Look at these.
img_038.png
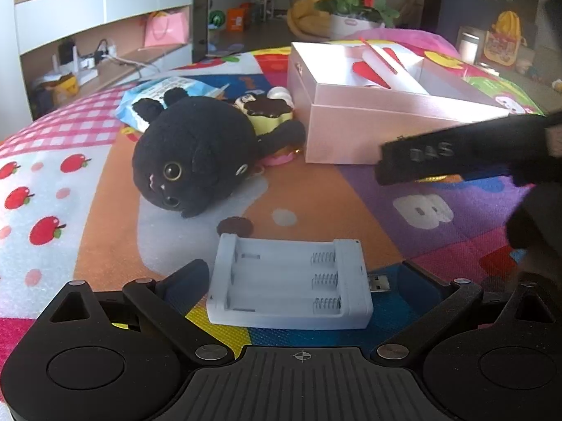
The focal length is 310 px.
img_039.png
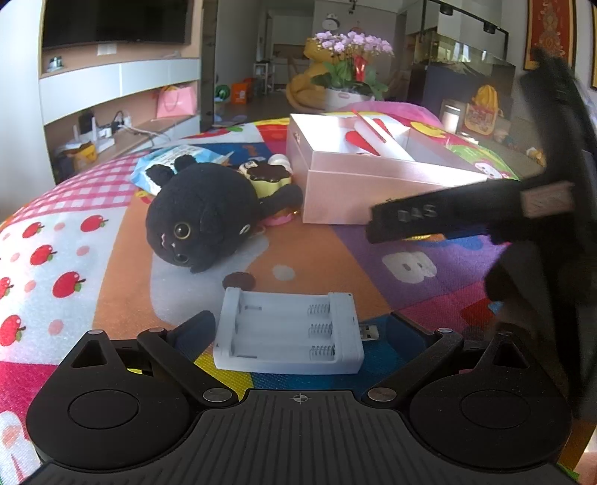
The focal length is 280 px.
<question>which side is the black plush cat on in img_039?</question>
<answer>Left</answer>
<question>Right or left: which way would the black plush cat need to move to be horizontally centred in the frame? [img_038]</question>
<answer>Right</answer>
